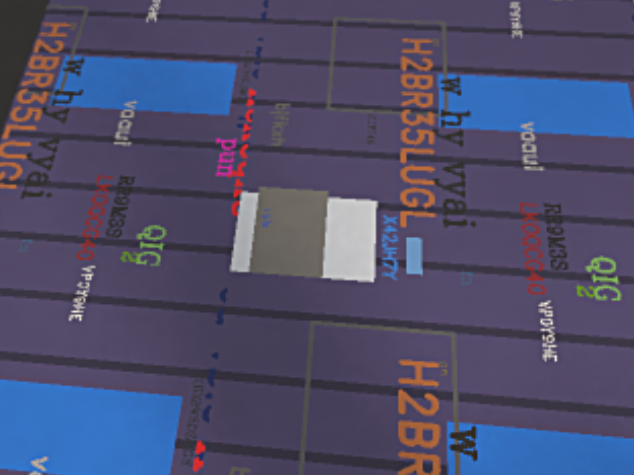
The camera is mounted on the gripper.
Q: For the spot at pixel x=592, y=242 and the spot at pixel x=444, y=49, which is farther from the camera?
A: spot at pixel x=444, y=49
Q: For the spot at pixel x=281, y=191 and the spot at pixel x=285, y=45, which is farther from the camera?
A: spot at pixel x=285, y=45
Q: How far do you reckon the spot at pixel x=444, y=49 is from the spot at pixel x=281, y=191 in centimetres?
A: 11.7
